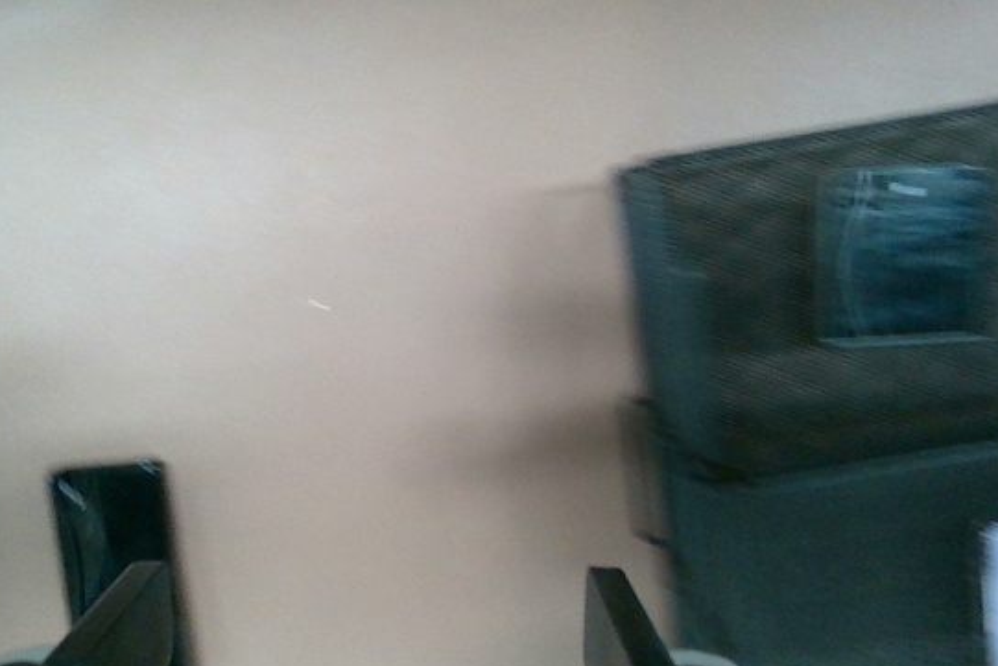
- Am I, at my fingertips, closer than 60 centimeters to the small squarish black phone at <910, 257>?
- Yes
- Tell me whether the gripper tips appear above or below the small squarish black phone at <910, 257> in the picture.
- Below
